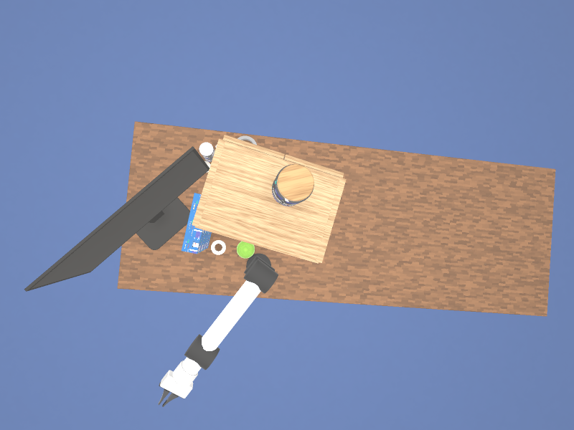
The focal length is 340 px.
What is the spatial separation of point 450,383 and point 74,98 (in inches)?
121.68

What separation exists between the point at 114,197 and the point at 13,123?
0.747m

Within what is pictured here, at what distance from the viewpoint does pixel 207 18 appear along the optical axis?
2.214 m

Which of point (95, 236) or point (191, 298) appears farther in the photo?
point (191, 298)

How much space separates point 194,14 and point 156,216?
1.583 m

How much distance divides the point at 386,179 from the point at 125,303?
1727 millimetres

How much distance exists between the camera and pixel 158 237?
1.383 meters

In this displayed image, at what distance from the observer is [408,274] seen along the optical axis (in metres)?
1.499

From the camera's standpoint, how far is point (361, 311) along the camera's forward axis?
2268mm

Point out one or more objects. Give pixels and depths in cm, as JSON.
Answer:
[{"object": "monitor", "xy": [133, 221], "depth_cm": 109.2}, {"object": "jar", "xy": [293, 185], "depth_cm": 72.2}, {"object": "can", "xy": [206, 151], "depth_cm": 129.0}]

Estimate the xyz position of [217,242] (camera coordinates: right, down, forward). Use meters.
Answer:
(-0.289, 0.114, 1.397)

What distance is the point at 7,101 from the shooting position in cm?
207.4

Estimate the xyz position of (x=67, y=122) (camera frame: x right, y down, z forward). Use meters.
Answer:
(-1.363, -0.573, 2.107)

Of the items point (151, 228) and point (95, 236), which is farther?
point (151, 228)

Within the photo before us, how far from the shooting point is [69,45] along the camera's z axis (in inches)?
83.46

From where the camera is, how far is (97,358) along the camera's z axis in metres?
2.088

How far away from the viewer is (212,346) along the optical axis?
1105 millimetres
